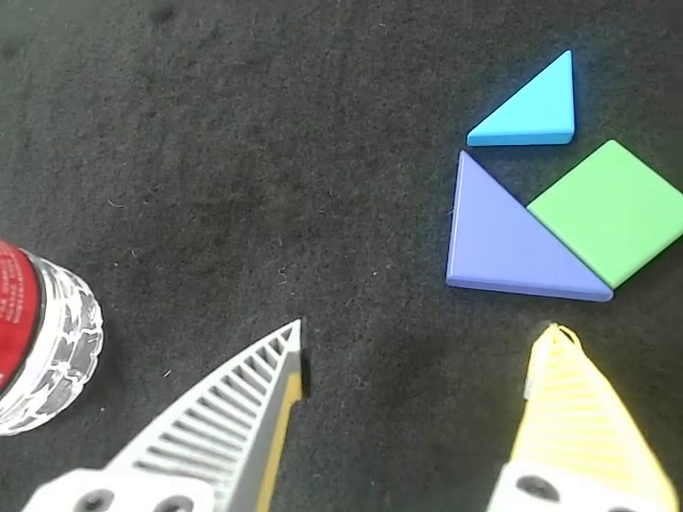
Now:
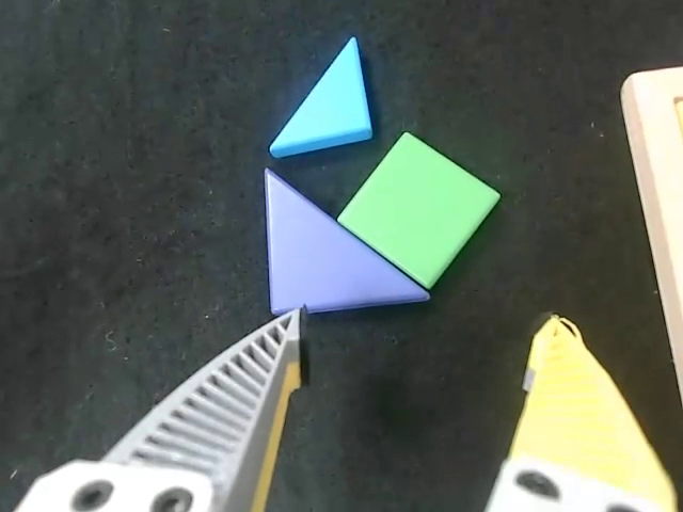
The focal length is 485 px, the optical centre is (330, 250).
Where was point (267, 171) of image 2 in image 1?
[463, 153]
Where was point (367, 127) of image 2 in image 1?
[571, 130]
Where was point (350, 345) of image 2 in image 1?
[515, 329]
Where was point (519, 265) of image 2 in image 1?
out of view
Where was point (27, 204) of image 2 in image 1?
[230, 147]
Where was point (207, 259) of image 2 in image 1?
[384, 223]
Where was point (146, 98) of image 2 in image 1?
[353, 78]
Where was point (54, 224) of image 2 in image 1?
[251, 168]
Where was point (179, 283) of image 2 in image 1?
[354, 239]
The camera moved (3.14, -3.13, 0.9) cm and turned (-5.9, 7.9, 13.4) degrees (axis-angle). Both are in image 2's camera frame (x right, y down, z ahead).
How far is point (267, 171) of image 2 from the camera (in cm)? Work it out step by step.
In image 1: (463, 153)
Lens distortion: small
With the camera's turn undone = (463, 153) rotated by (5.9, -7.9, -13.4) degrees = (365, 82)
Parallax in x = 365 - 267 = 98 px
Pixels from centre = 365 - 330 = 35 px
Depth = (focal length * move right - pixels from centre * move ahead) / parallax = (485 * 3.14 - 35 * 0.9) / 98 = (1522.9 - 31.5) / 98 = 1491.4 / 98 = 15.2 cm
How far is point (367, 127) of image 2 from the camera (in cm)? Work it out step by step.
In image 1: (571, 130)
Lens distortion: small
With the camera's turn undone = (571, 130) rotated by (5.9, -7.9, -13.4) degrees = (461, 39)
Parallax in x = 461 - 367 = 94 px
Pixels from centre = 461 - 330 = 131 px
Depth = (focal length * move right - pixels from centre * move ahead) / parallax = (485 * 3.14 - 131 * 0.9) / 94 = (1522.9 - 117.9) / 94 = 1405 / 94 = 14.9 cm
